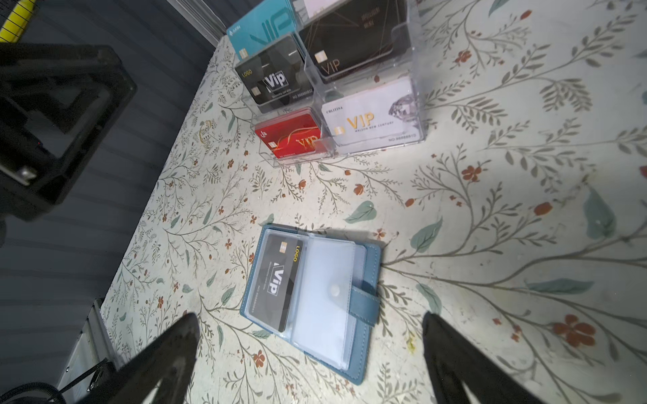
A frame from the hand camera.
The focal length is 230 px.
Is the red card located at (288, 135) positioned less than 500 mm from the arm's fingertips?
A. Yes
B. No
A.
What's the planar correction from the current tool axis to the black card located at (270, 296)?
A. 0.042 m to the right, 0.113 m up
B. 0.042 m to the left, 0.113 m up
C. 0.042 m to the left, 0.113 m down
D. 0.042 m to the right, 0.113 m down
C.
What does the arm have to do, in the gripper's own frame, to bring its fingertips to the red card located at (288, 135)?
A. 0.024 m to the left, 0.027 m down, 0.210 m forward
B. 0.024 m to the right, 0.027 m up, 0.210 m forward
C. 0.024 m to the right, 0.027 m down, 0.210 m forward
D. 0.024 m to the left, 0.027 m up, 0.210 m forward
D.
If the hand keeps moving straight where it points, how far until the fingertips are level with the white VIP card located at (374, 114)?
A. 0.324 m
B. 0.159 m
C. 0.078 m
B.
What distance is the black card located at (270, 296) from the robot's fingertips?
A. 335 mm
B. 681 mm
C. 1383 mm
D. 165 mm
D.
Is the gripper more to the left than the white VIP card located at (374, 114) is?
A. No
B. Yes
B.
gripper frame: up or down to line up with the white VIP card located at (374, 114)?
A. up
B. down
A.
